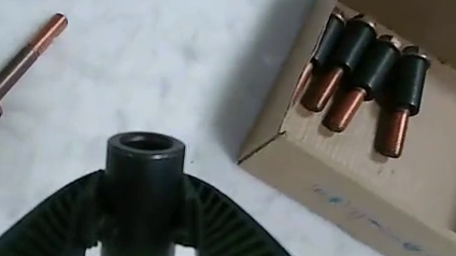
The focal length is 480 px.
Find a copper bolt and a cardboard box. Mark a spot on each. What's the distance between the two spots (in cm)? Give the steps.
Copper bolt: pixel (339, 117), depth ≈ 27.4 cm
Cardboard box: pixel (401, 216), depth ≈ 22.3 cm
Difference in the image plane ≈ 4.5 cm
Depth difference = 27.4 - 22.3 = 5.1 cm
Straight-line distance = √(difference in the image plane² + depth difference²) = √(4.5² + 5.1²) = 6.8 cm
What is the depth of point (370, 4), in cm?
30.8
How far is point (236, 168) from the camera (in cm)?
26.4
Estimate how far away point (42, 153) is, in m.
0.245
